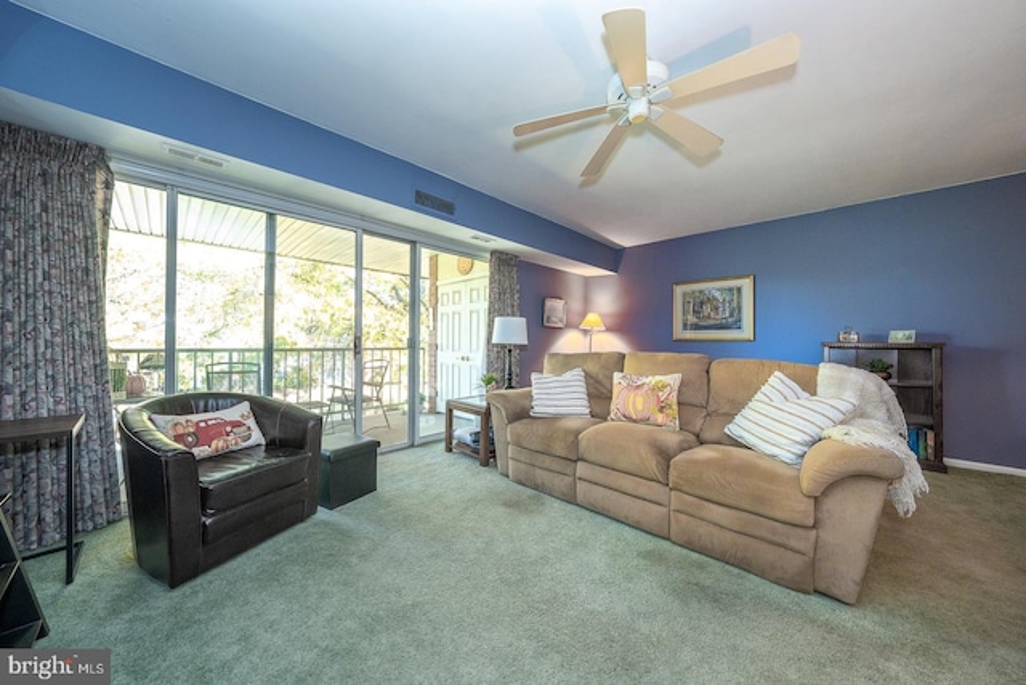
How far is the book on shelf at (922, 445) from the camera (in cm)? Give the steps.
Endpoints: (921, 426), (921, 460)
Real size ≈ 30.3 cm
Size in pixels = 460 - 426 = 34 px
Focal length ≈ 390 px
Depth = focal length · real size / size in pixels = 390 · 30.3 / 34 = 347.6 cm
